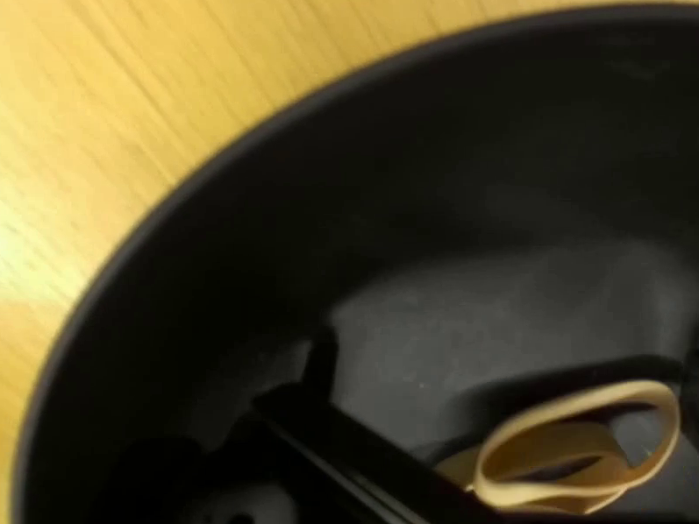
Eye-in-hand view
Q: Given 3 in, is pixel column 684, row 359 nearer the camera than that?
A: No.
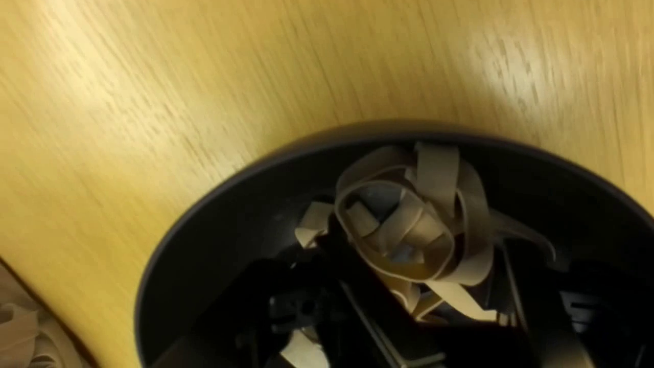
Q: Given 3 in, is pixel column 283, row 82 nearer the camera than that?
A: No.
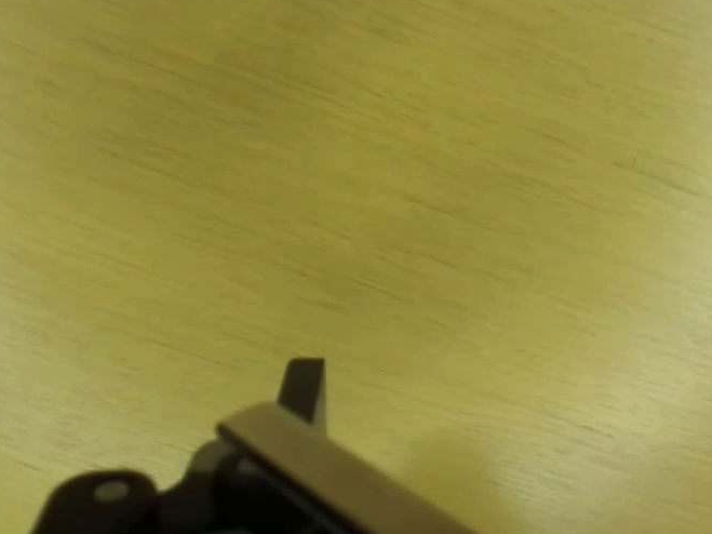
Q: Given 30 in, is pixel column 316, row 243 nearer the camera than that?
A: Yes.
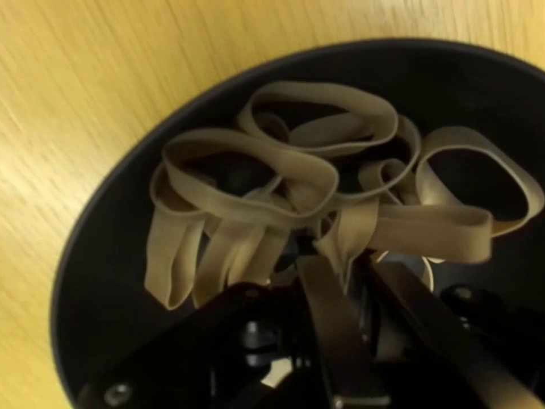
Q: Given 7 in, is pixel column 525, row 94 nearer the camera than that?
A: Yes.
